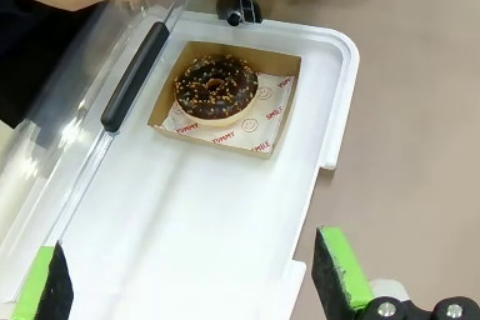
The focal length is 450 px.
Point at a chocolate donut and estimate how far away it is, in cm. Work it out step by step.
Position in the image: (218, 86)
Edge pixels: (175, 88), (256, 88)
Apparent size = 256 - 175 = 81 px
True size ~ 9.1 cm
Depth = focal length * true size / apparent size = 450 * 9.1 / 81 = 50.6 cm
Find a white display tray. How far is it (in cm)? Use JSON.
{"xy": [181, 234], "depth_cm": 43.6}
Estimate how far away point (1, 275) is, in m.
0.280
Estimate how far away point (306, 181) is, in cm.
43.4
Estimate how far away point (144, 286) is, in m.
0.412
